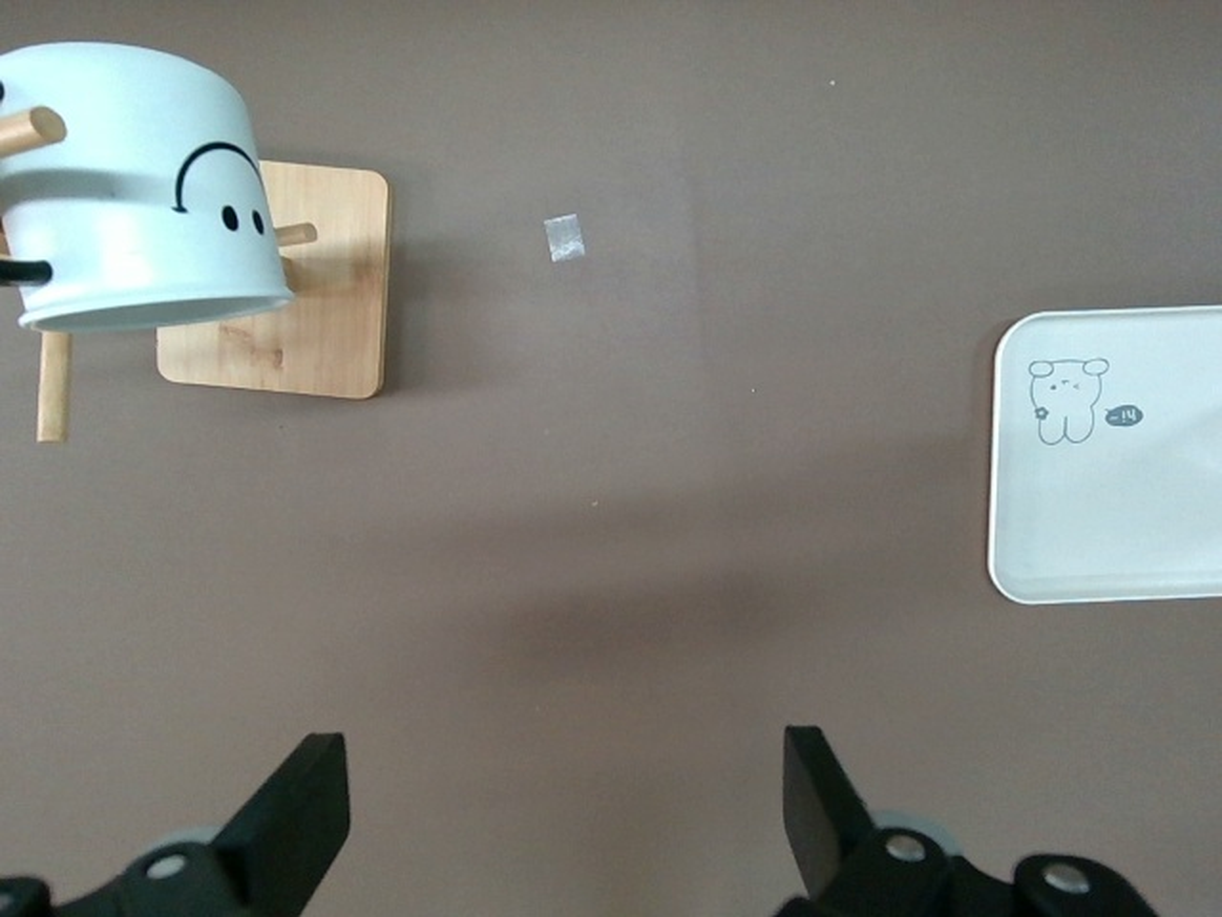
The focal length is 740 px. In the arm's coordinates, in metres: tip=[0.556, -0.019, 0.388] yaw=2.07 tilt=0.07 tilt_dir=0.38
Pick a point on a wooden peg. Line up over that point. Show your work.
Wooden peg: at (31, 128)
Spot straight below the gripper: (608, 464)
Error right in the image ≈ -0.150 m
Error up in the image ≈ 0.150 m
Image right, in the arm's axes = (cos(yaw), sin(yaw)) = (cos(2.07), sin(2.07)) = (-0.479, 0.878)
Image up, in the arm's axes = (-sin(yaw), cos(yaw)) = (-0.878, -0.479)
Move = error right × image right + error up × image up = -0.150 × (-0.479, 0.878) + 0.150 × (-0.878, -0.479) = (-0.060, -0.204) m
New position = tip + move = (0.556, -0.019) + (-0.060, -0.204) = (0.496, -0.223) m
Distance to move = √((-0.060)² + (-0.204)²) = 0.213 m
Lined up before the move (within 0.02 m)? 0.213 ≥ 0.02, so no
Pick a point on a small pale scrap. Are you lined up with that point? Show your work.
Small pale scrap: at (566, 243)
Spot straight below the gripper: (608, 464)
Error right in the image ≈ -0.027 m
Error up in the image ≈ 0.161 m
Image right, in the arm's axes = (cos(yaw), sin(yaw)) = (cos(2.07), sin(2.07)) = (-0.479, 0.878)
Image up, in the arm's axes = (-sin(yaw), cos(yaw)) = (-0.878, -0.479)
Move = error right × image right + error up × image up = -0.027 × (-0.479, 0.878) + 0.161 × (-0.878, -0.479) = (-0.128, -0.101) m
New position = tip + move = (0.556, -0.019) + (-0.128, -0.101) = (0.428, -0.120) m
Distance to move = √((-0.128)² + (-0.101)²) = 0.163 m
Lined up (within 0.02 m)? 0.163 ≥ 0.02, so no
